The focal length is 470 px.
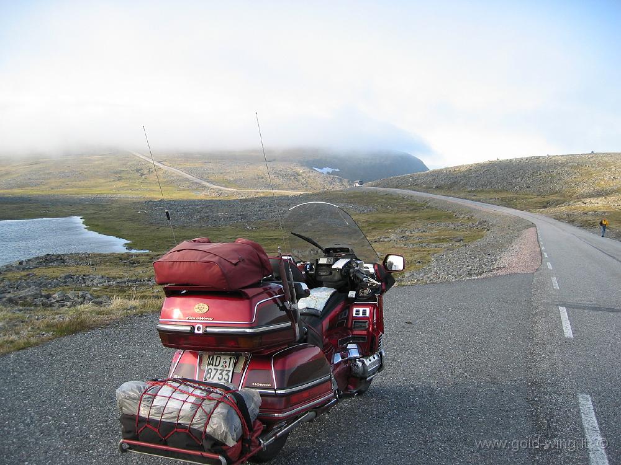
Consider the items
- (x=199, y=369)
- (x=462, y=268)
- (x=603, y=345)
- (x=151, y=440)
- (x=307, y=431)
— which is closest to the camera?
(x=151, y=440)

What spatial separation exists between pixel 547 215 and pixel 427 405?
174ft

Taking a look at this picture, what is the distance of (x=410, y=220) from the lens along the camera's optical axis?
182ft

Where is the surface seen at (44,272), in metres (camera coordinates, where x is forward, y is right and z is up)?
(27.78, -15.74, -2.37)

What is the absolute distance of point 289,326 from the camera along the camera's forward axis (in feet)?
12.3

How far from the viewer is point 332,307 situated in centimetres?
502

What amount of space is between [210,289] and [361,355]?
2.25 meters

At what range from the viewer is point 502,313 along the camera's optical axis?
9414 millimetres

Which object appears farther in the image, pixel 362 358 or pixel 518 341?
pixel 518 341

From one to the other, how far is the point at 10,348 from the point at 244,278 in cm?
572

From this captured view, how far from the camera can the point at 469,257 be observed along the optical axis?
21578mm

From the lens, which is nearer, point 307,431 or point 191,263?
point 191,263

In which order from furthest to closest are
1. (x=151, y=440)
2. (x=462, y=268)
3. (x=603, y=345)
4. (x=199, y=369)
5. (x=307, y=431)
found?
1. (x=462, y=268)
2. (x=603, y=345)
3. (x=307, y=431)
4. (x=199, y=369)
5. (x=151, y=440)

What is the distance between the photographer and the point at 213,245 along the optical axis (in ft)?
12.1

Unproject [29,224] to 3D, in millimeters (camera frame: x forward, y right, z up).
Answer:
(66562, -39826, 1188)

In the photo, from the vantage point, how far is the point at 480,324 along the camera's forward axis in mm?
8570

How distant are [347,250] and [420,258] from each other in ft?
69.0

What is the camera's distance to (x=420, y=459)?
3.92 meters

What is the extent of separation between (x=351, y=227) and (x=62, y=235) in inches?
2206

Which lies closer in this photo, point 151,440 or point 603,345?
point 151,440

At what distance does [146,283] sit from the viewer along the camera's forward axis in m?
21.5

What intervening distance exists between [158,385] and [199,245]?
3.59 ft

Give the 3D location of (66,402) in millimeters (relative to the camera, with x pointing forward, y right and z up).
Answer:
(5176, -2693, -1879)
